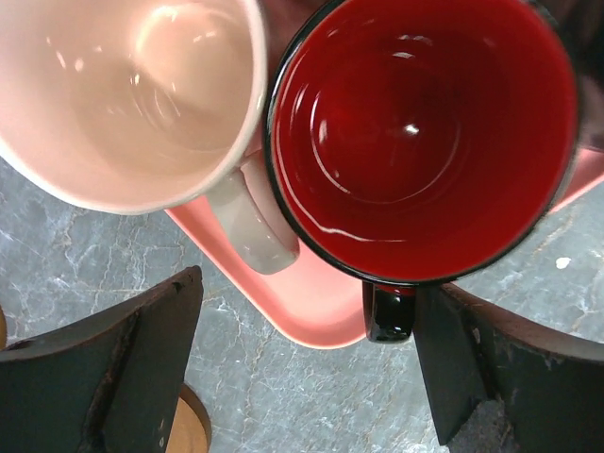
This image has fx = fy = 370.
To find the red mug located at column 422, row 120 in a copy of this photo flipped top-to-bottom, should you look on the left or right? Right
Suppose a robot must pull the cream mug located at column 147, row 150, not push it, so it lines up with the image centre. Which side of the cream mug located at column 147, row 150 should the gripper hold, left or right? Right
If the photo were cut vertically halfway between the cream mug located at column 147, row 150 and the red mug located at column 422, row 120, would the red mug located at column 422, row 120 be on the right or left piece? Right
